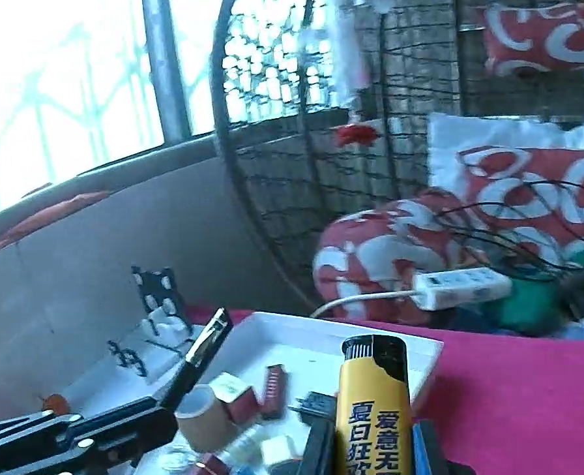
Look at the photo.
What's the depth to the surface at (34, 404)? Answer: It's roughly 47.5 centimetres from the lens.
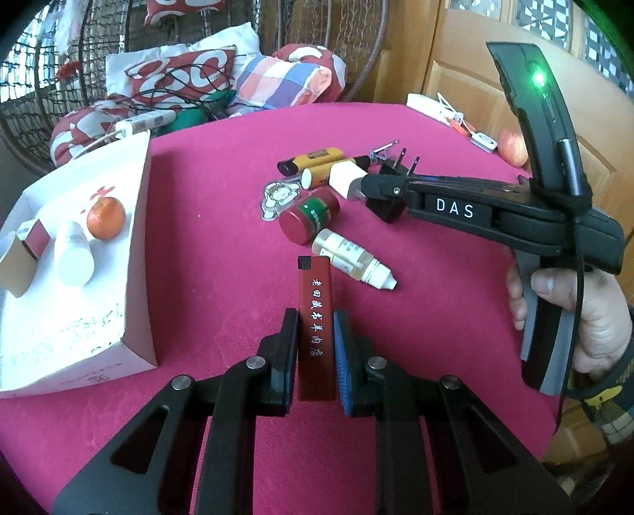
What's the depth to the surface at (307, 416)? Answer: It's roughly 10.8 centimetres from the lens.
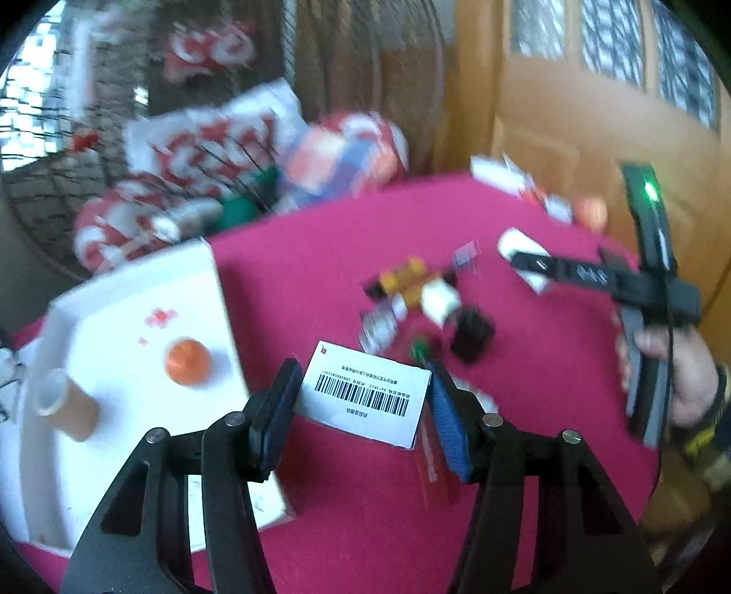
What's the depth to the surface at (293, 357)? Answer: It's roughly 23.2 centimetres from the lens.
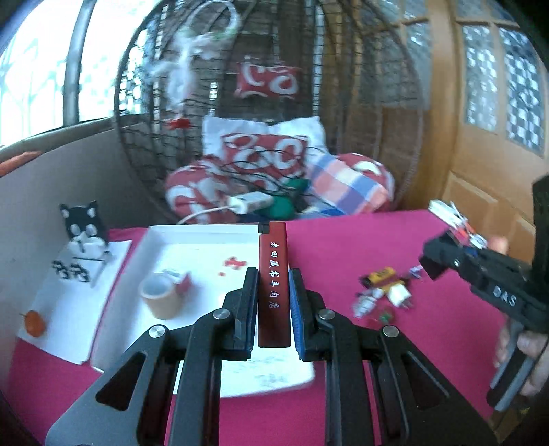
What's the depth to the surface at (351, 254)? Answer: It's roughly 41.4 centimetres from the lens.
